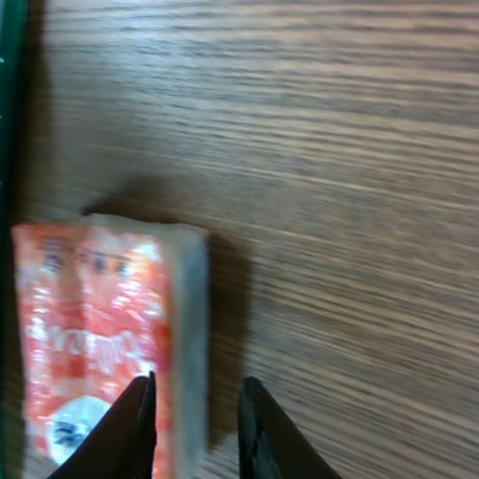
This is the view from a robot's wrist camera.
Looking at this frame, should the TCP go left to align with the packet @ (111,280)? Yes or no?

Yes.

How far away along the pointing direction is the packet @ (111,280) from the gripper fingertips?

That'd be 2.4 cm.

